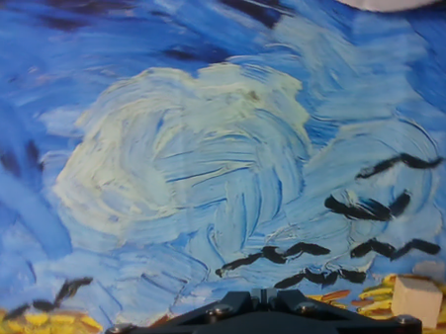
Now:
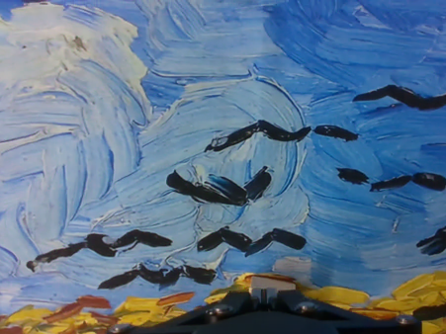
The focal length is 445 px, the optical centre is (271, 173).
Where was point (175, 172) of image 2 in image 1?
[331, 196]
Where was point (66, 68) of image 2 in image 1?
[244, 116]
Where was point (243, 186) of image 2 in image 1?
[387, 205]
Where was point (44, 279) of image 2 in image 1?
[229, 282]
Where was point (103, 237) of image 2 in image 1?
[275, 249]
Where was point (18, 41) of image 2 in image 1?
[203, 94]
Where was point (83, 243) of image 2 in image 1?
[260, 254]
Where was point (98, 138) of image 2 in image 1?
[269, 171]
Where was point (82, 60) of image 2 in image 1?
[256, 109]
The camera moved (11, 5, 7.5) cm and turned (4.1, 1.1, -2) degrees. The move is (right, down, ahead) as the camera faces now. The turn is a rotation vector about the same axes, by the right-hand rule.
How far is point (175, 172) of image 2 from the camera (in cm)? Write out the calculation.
Match in image 1: (331, 196)
Lens distortion: small
Without the rotation = (331, 196) rotated by (-4.1, -1.1, 2) degrees = (321, 230)
Shift in x = 321 - 175 = 146 px
Pixels from centre = 321 - 271 = 50 px
Depth = (focal length · move right - pixels from centre · move ahead) / shift = (445 · 11 - 50 · 7.5) / 146 = (4895 - 375) / 146 = 4520 / 146 = 31.0 cm
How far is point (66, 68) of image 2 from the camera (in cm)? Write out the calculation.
Match in image 1: (244, 116)
Lens distortion: small
Without the rotation = (244, 116) rotated by (-4.1, -1.1, 2) degrees = (237, 147)
Shift in x = 237 - 66 = 171 px
Pixels from centre = 237 - 271 = -34 px
Depth = (focal length · move right - pixels from centre · move ahead) / shift = (445 · 11 - (-34) · 7.5) / 171 = (4895 - (-255)) / 171 = 5150 / 171 = 30.1 cm
